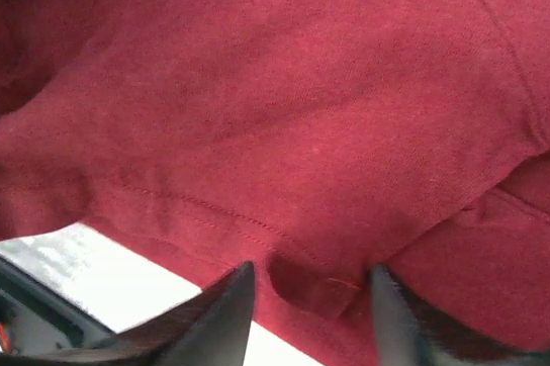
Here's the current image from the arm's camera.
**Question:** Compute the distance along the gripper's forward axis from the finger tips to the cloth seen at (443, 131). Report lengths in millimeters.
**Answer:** 7 millimeters.

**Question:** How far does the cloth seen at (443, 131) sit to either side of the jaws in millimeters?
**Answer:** Right 37 millimeters.

